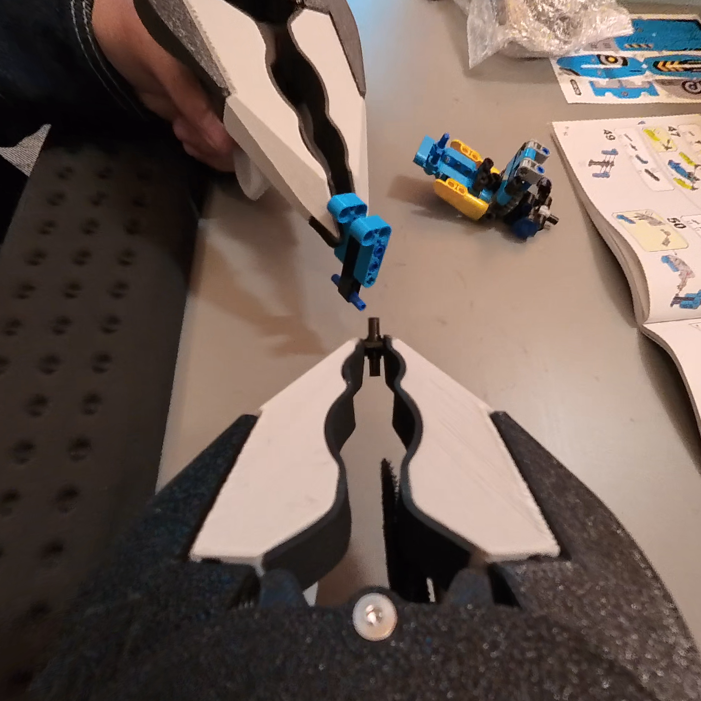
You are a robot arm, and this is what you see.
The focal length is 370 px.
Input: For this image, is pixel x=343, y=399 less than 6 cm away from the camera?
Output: No
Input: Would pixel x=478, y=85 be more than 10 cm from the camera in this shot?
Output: Yes
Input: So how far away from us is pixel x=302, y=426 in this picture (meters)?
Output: ~0.091 m
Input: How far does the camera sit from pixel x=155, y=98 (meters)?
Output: ~0.233 m
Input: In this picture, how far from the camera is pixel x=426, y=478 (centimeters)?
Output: ~7.4 cm
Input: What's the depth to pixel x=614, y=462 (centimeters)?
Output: ~18.2 cm
